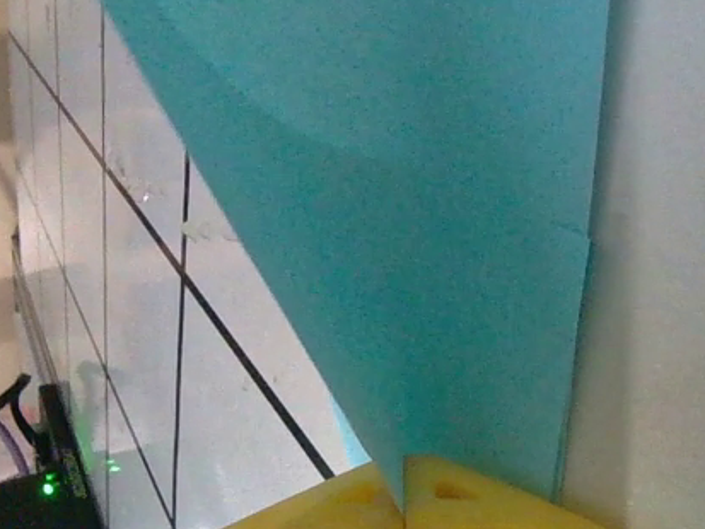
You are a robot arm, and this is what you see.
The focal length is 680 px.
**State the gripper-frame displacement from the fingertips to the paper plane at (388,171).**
left 0.1in, up 1.8in, forward 0.1in

